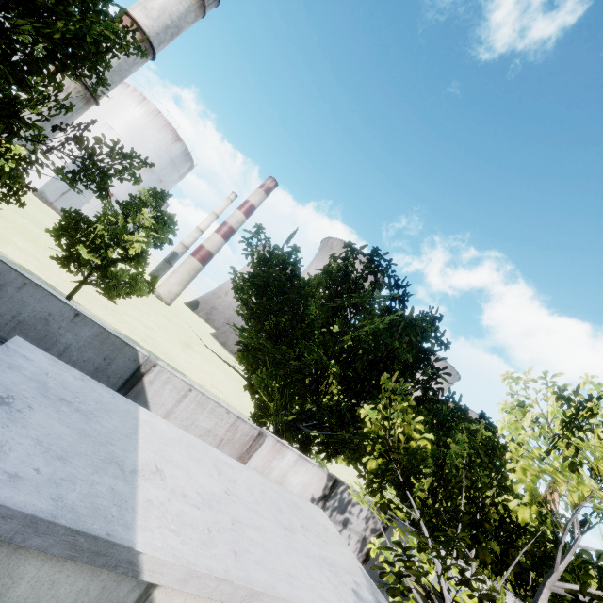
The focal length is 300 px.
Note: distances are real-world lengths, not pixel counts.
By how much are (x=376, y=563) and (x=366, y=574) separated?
6.22m

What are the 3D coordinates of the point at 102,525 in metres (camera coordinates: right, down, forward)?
(-1.34, 1.51, 2.03)

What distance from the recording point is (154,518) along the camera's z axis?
2424 millimetres

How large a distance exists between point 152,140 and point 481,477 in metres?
91.2

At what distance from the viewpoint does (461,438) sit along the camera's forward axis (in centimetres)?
773

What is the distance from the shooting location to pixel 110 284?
12828 millimetres

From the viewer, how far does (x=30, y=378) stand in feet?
9.38

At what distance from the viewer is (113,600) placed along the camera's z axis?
2.12 metres

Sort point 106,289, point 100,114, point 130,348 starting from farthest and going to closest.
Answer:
point 100,114
point 106,289
point 130,348

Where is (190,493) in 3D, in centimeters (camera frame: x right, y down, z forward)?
(-114, 197, 310)

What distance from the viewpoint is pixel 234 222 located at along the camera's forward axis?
69.3m

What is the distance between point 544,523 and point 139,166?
746 inches

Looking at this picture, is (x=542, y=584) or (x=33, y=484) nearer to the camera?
(x=33, y=484)

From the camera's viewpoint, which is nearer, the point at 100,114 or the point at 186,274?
the point at 186,274

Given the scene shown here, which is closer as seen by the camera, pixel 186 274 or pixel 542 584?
pixel 542 584

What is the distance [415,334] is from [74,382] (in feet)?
29.1

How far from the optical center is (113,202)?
245 ft

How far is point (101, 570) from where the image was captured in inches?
81.0

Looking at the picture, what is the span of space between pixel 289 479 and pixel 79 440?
586 cm

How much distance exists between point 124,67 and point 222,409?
54169mm

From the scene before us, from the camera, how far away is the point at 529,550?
648cm

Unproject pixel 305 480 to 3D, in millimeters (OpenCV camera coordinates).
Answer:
(106, 4458, 7527)

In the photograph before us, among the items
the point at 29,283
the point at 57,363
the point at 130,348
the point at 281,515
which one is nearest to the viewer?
the point at 57,363
